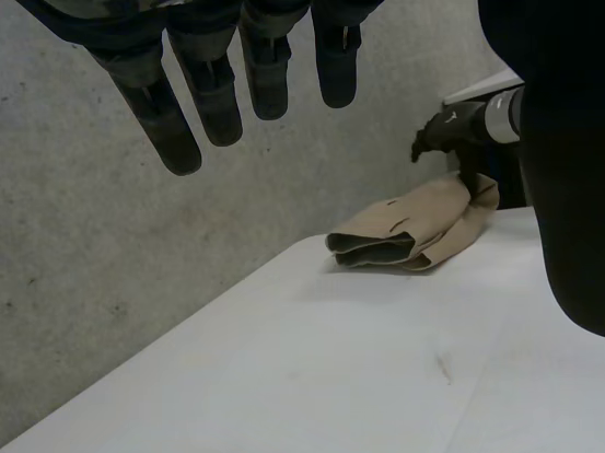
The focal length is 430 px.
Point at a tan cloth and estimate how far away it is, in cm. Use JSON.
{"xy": [417, 230], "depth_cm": 56.7}
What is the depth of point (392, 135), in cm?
134.8
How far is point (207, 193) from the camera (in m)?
0.792
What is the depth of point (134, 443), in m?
0.437
